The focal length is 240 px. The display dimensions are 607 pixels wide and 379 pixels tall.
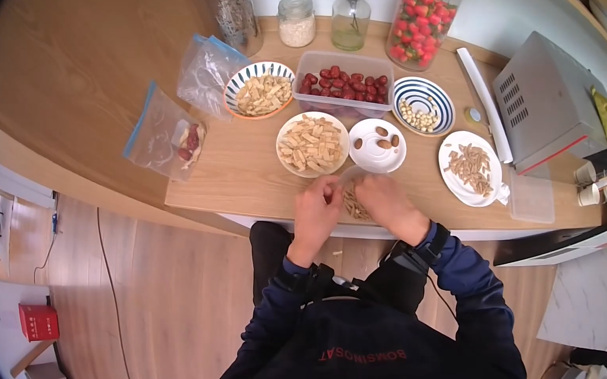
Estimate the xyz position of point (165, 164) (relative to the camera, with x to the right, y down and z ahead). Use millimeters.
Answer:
(-317, -55, 487)

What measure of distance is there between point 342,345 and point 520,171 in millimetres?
585

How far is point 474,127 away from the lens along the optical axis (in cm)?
51.1

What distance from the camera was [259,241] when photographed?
79.0 centimetres

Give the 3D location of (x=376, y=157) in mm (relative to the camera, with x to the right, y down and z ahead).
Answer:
(155, -67, 496)

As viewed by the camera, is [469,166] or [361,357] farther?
[469,166]

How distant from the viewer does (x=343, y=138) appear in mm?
506

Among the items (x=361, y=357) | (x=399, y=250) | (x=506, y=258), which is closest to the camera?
(x=361, y=357)

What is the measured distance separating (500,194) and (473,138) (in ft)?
0.509

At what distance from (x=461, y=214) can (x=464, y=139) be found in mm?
195

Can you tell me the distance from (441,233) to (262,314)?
325mm

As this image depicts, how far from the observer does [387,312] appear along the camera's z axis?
1.411 ft

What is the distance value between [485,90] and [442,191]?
35.4 centimetres

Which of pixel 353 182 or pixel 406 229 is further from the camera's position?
pixel 353 182

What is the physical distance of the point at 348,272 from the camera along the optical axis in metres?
1.202

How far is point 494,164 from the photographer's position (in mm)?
459

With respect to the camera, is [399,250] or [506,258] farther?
[506,258]

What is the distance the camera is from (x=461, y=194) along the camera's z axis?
45.5 cm

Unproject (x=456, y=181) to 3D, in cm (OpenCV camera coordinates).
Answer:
(34.3, -1.7, 46.6)

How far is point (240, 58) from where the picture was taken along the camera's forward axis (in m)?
0.546

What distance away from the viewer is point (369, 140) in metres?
0.514

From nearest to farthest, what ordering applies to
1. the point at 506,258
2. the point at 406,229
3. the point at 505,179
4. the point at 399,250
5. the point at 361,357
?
the point at 361,357 < the point at 406,229 < the point at 399,250 < the point at 505,179 < the point at 506,258

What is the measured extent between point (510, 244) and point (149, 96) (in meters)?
1.773
